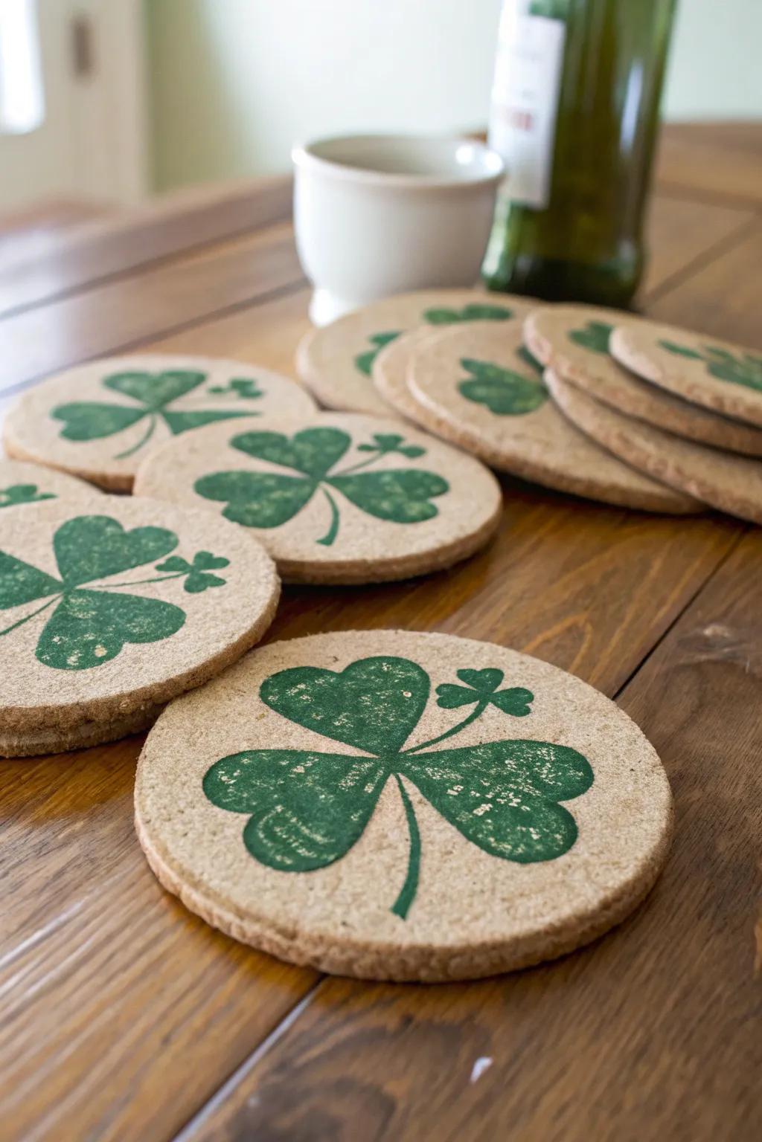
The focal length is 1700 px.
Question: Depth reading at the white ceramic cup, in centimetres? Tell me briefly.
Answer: Maybe 57.6 centimetres.

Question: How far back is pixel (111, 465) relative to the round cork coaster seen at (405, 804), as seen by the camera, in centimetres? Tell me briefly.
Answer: Looks like 12.4 centimetres.

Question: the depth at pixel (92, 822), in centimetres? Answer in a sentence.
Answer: Pixel (92, 822) sits about 35.7 centimetres away.

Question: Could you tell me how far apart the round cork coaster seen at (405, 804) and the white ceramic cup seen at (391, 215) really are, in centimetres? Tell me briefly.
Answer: Just about 28.2 centimetres.

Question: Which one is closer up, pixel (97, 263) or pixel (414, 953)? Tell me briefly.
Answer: pixel (414, 953)

